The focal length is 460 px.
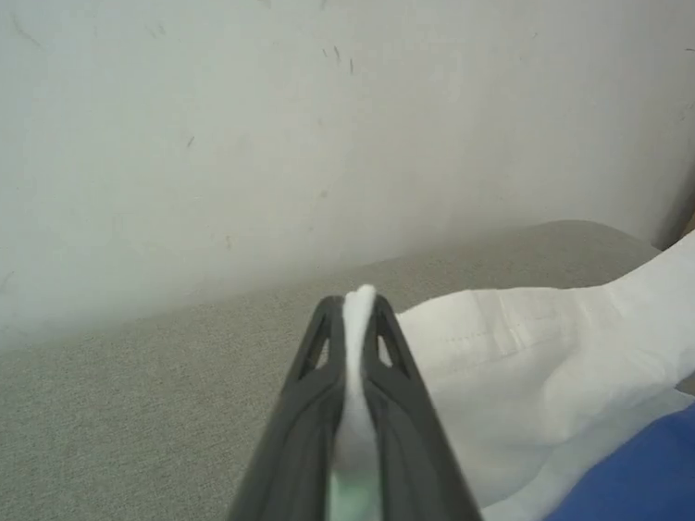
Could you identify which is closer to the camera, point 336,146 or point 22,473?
point 22,473

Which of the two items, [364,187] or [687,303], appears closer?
[687,303]

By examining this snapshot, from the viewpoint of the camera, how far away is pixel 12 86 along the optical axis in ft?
1.233

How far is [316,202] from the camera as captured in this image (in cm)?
57.5

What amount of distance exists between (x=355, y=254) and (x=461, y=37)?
1.013 feet

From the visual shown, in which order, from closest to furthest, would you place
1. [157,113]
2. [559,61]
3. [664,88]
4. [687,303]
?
[687,303]
[157,113]
[559,61]
[664,88]

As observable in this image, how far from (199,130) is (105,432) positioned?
28.7cm

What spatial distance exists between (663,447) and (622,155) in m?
0.671

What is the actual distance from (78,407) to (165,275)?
22.8cm

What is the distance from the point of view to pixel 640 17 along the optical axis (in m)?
0.639

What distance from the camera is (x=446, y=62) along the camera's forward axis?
540mm

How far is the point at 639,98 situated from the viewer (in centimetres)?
74.1

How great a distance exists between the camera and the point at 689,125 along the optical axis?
854 mm

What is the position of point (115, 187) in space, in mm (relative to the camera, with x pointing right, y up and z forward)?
(-229, 72, 459)

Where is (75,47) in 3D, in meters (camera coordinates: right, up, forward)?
(-0.226, 0.177, 0.379)

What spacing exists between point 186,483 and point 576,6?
0.682m

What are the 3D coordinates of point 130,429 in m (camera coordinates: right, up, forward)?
(-0.143, -0.112, 0.313)

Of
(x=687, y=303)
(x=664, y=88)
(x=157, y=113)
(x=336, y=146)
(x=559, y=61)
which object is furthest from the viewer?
(x=664, y=88)

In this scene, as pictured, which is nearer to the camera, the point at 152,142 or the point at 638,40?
the point at 152,142

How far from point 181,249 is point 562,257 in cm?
44.7

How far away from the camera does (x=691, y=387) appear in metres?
0.367

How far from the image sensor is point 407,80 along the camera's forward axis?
53.1 cm

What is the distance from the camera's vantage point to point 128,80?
0.410 metres
